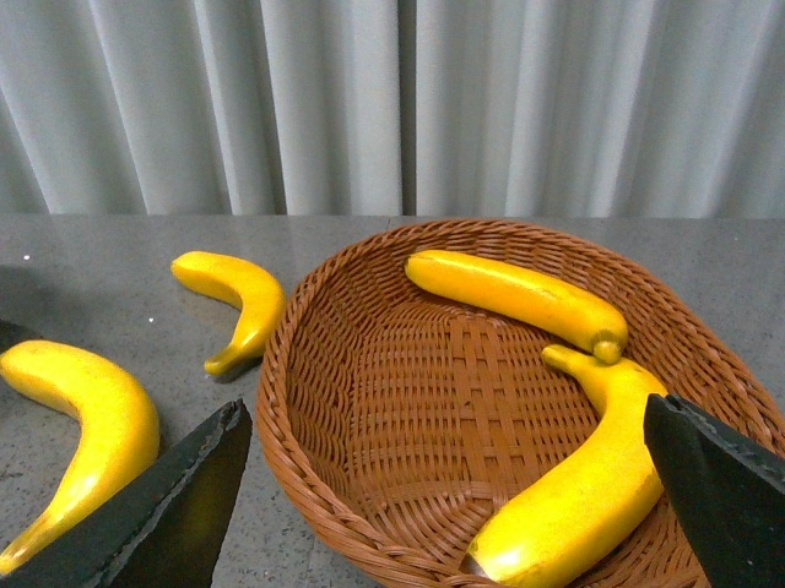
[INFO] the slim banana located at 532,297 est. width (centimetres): 3.9
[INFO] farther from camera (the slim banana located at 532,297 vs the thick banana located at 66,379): slim banana
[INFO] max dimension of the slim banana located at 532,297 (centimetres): 17.5
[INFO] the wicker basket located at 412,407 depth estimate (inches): 12.4
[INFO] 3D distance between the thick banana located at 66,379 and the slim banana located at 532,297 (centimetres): 31.8
